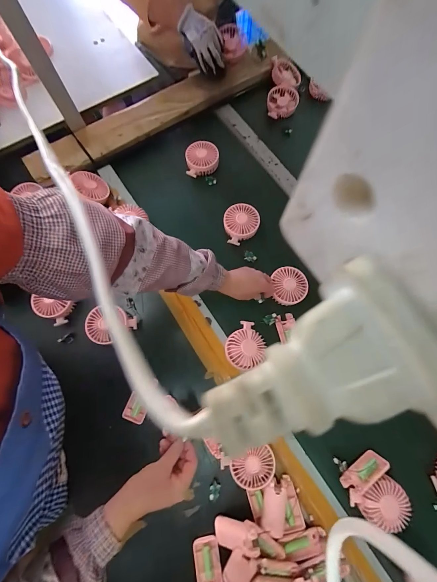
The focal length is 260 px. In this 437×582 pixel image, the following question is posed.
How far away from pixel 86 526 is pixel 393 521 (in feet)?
1.738

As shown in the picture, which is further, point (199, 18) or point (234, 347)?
point (199, 18)

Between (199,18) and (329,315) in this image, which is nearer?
(329,315)

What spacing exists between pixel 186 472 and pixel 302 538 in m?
0.321

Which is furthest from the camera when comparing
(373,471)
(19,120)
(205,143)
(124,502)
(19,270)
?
(19,120)

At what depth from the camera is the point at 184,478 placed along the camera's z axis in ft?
1.252

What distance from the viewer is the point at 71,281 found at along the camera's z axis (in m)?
0.281

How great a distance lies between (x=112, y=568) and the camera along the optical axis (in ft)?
1.813

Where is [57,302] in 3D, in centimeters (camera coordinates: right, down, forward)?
(-36.4, 2.5, 58.5)

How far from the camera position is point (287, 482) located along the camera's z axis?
52.2 centimetres

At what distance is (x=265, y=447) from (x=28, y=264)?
516 millimetres

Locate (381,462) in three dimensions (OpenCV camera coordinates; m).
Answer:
(0.325, 0.341, 0.516)

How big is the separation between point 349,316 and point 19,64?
1.134 m

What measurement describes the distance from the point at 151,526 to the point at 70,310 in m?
0.543

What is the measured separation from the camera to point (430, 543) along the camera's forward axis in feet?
1.660

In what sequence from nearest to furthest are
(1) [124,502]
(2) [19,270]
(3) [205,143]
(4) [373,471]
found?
(2) [19,270] → (1) [124,502] → (4) [373,471] → (3) [205,143]

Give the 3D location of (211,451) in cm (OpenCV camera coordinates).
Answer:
(-1.4, 33.2, 53.7)

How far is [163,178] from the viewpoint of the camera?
2.476 feet

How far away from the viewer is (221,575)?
48.3 cm

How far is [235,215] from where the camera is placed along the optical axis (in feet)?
2.143

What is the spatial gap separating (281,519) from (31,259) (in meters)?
0.618

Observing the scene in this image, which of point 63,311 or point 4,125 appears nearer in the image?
point 63,311

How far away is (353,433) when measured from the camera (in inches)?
21.64
